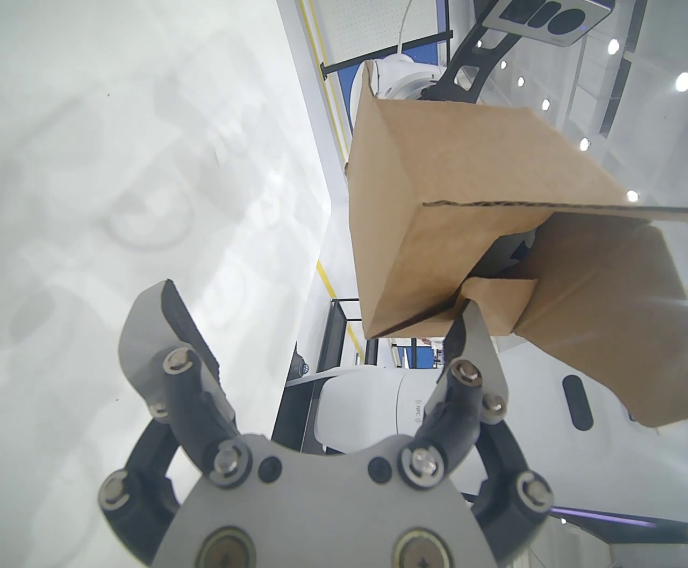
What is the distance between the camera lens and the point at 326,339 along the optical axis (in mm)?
2233

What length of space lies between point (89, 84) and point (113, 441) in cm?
24.0

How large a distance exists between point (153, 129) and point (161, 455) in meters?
0.24

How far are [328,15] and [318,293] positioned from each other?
2.48 m

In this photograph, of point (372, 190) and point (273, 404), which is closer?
point (372, 190)

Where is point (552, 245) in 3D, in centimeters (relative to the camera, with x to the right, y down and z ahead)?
(9.7, -1.9, 10.7)

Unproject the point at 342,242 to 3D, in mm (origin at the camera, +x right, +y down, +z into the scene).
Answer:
(156, -514, 2886)

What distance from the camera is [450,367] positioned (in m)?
0.08

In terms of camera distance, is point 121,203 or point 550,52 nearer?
point 121,203

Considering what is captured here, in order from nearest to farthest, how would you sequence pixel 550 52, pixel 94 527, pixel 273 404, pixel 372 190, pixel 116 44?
pixel 372 190 → pixel 94 527 → pixel 116 44 → pixel 273 404 → pixel 550 52

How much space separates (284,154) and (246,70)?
12.6cm

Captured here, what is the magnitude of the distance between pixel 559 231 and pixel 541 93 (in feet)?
20.96

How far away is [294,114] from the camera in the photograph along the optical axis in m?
0.46

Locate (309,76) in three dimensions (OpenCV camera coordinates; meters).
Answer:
(-0.182, -2.004, 2.349)

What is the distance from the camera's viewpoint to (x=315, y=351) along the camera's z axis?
2055mm

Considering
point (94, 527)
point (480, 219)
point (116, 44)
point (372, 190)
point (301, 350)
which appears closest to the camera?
point (480, 219)

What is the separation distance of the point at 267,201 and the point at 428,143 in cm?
32.7

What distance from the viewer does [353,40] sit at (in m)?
2.25

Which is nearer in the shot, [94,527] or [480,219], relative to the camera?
[480,219]

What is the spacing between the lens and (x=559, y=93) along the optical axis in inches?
148.87

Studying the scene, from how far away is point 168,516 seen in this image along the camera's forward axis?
0.203 feet

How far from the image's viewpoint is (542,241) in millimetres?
113

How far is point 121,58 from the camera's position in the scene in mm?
172
